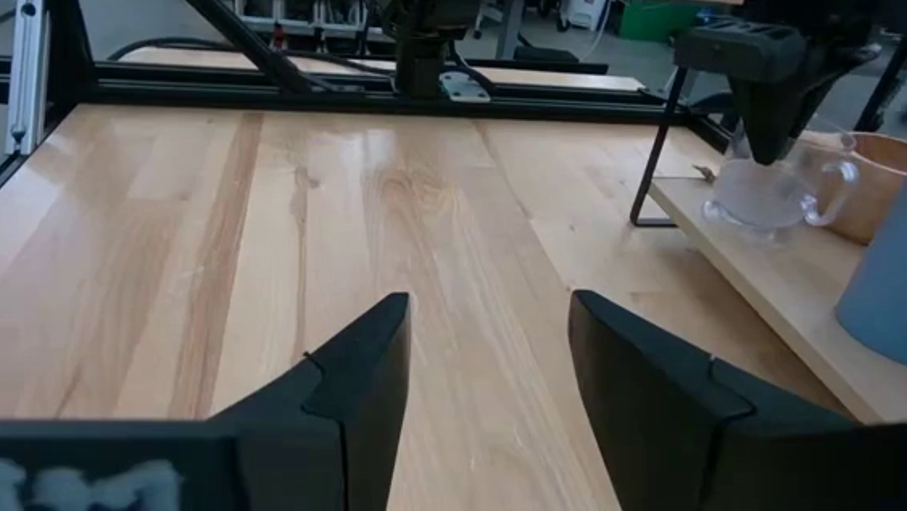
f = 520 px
To line up with the gripper, the wooden board located at [788, 278] should be shifted sideways, as seen in the image, to the left.
Direction to move the gripper sideways, away from the blue cup located at [896, 300]: left.
